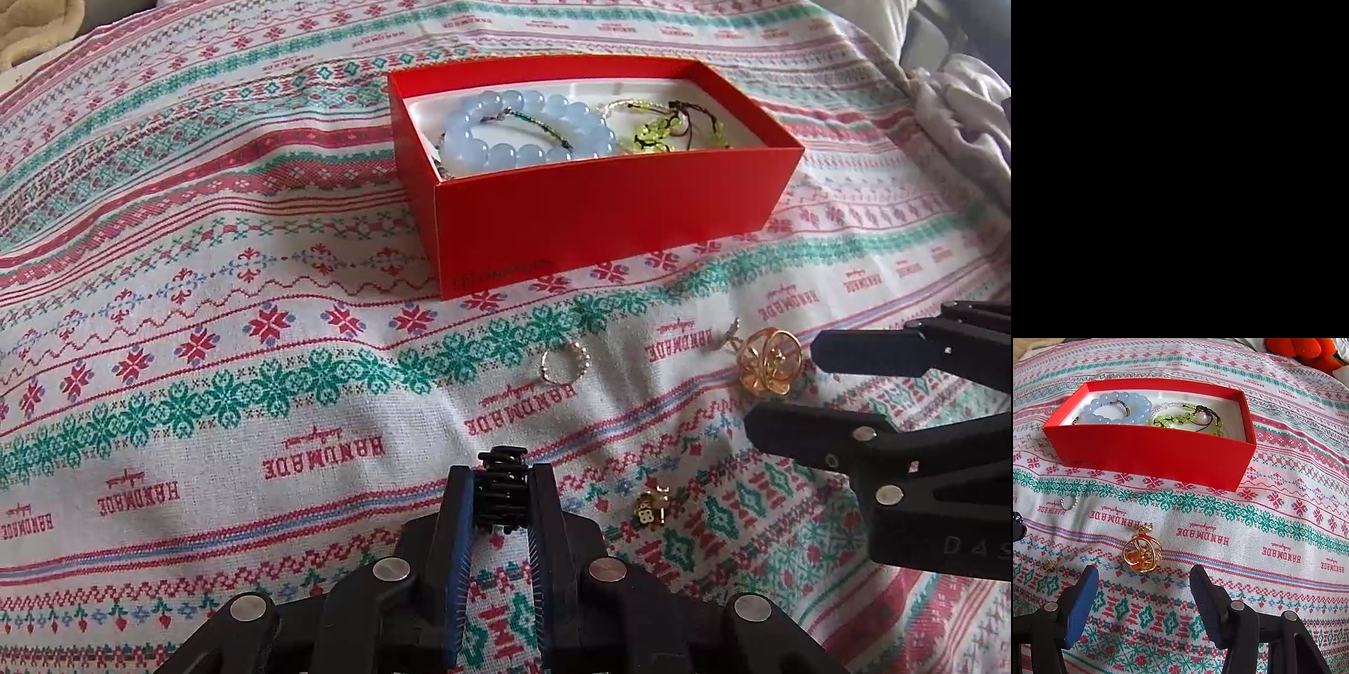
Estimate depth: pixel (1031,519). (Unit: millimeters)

141 mm

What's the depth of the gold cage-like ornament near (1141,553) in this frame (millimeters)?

124 mm

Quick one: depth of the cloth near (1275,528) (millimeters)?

151 mm

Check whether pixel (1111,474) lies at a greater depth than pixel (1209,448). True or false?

True

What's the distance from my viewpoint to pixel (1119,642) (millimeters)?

93 mm

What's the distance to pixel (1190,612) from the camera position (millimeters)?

112 mm

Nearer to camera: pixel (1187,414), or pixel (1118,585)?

Pixel (1118,585)

